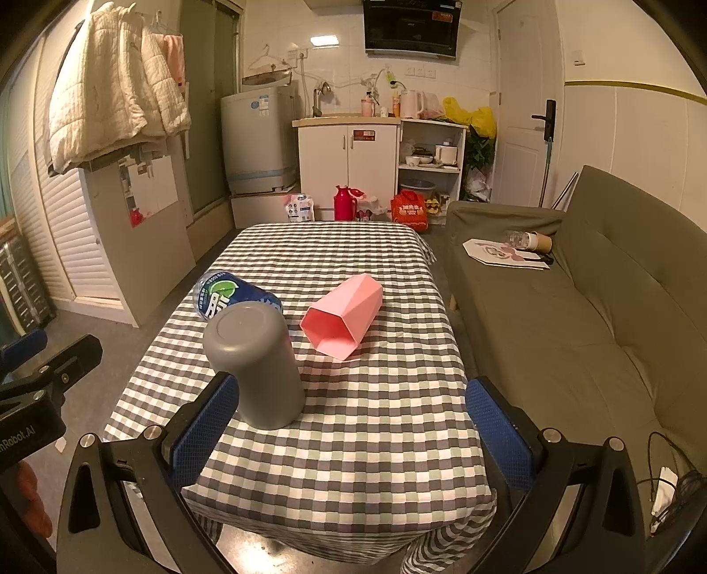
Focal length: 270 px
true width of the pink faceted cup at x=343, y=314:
2.3 in
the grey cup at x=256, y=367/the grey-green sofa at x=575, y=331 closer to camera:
The grey cup
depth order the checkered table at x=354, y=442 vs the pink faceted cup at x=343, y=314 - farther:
The pink faceted cup
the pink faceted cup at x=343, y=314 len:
4.2 in
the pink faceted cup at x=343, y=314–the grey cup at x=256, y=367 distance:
4.2 in
